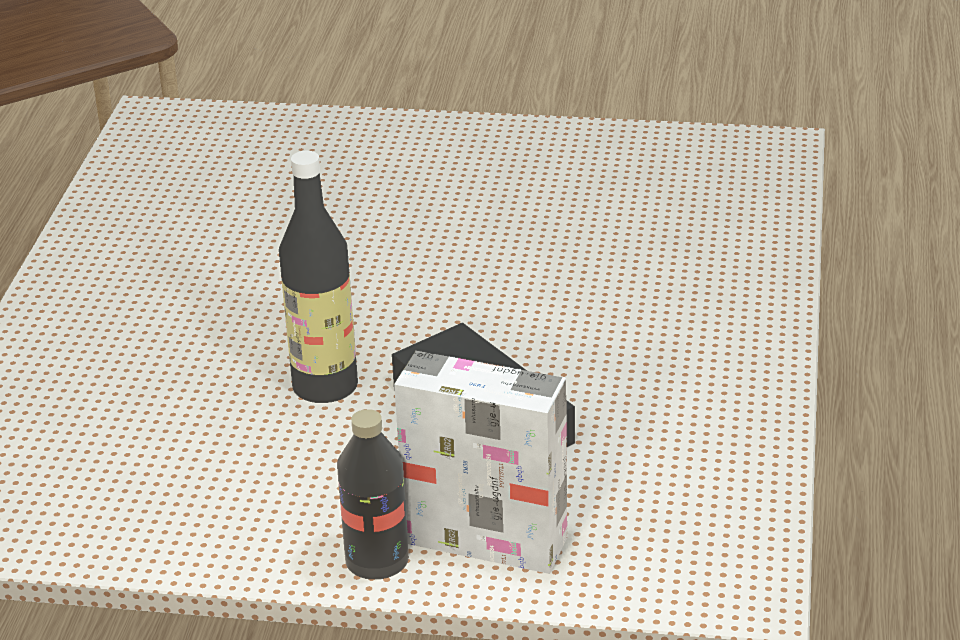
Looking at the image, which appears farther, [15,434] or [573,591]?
[15,434]

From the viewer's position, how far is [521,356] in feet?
8.071

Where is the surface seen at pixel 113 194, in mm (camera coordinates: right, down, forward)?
(-486, -166, 2790)

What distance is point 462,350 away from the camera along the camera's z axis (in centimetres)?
238.2

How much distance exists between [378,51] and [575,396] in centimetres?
225.0

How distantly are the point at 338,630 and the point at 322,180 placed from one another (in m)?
0.677

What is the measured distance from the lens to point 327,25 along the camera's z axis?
4.627m

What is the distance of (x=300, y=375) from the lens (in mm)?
2385

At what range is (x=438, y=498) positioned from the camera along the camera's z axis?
2.139m

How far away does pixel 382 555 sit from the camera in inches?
83.86

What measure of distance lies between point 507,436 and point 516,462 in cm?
3.2

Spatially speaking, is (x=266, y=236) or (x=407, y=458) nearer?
(x=407, y=458)

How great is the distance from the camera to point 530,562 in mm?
2146

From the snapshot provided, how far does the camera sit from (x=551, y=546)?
2133mm

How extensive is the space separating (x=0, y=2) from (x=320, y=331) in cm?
164.0

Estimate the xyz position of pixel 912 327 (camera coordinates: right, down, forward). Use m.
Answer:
(0.744, 0.013, 3.617)

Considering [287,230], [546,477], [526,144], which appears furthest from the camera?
[526,144]
